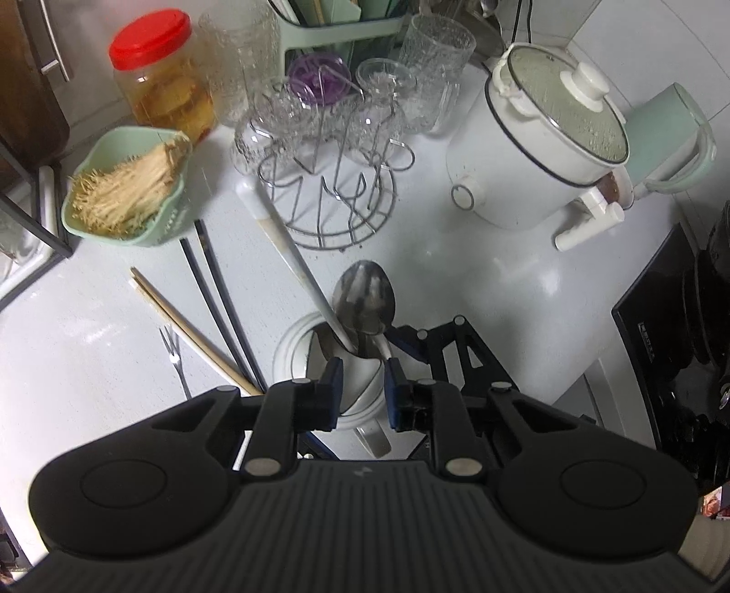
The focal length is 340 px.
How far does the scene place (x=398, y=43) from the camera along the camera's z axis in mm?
355

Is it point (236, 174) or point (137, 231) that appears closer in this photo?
point (137, 231)

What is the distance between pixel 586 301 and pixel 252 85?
507mm

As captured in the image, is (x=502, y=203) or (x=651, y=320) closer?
(x=502, y=203)

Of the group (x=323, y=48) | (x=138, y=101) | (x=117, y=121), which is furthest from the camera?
(x=117, y=121)

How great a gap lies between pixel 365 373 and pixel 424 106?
0.29m

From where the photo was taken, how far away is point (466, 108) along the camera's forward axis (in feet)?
1.55

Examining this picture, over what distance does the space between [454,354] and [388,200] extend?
21.9 centimetres

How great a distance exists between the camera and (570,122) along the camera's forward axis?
246 mm

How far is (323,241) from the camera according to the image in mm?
365

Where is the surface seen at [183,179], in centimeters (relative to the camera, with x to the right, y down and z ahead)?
(-17.6, -10.4, 28.9)

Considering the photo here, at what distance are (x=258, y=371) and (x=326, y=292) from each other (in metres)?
0.11

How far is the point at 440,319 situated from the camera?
368 millimetres

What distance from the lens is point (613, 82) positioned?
597 millimetres

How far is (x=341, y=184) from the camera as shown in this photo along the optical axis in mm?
388

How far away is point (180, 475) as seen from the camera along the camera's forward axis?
52 millimetres

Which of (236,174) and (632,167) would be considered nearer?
(236,174)

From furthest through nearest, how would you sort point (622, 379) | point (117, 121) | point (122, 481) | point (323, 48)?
1. point (622, 379)
2. point (117, 121)
3. point (323, 48)
4. point (122, 481)

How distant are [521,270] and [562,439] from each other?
1.259 feet

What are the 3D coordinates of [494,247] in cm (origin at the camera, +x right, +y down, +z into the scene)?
(16.3, -5.0, 40.9)

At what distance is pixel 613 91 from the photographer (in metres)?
0.61

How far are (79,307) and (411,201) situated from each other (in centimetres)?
41.6

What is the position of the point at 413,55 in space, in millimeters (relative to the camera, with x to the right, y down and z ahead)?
(54, -257, 317)
